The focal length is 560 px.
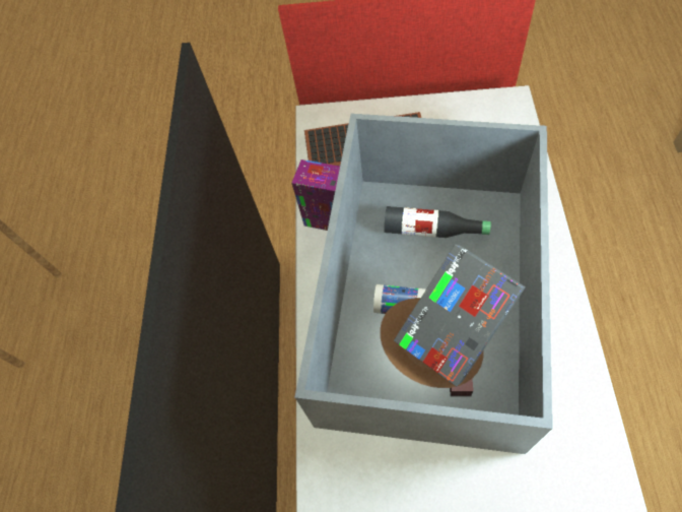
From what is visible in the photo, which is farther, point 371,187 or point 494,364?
point 371,187

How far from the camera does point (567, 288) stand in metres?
1.178

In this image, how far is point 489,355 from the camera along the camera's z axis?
1123 mm

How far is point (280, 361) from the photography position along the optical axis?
209.2cm

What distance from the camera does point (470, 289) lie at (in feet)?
3.145

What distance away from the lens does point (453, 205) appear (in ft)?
4.274

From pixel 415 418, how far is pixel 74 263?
6.335 feet

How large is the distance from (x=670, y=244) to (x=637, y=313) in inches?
13.68

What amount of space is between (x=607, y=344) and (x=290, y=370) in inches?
45.35

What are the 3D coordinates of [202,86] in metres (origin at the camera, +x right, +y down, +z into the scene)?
(-0.338, -0.414, 1.405)

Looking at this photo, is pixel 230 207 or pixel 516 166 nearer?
pixel 516 166

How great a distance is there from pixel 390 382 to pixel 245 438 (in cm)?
59.4

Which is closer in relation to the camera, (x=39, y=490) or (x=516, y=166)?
(x=516, y=166)

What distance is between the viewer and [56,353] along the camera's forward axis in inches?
86.54

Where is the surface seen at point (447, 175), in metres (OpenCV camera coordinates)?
(0.244, -0.185, 1.286)

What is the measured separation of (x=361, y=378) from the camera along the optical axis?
112.6cm

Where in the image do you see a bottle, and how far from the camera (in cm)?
(430, 222), 122.1 cm

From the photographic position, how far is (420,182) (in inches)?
52.21

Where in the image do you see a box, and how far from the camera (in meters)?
(315, 192), 1.177 meters
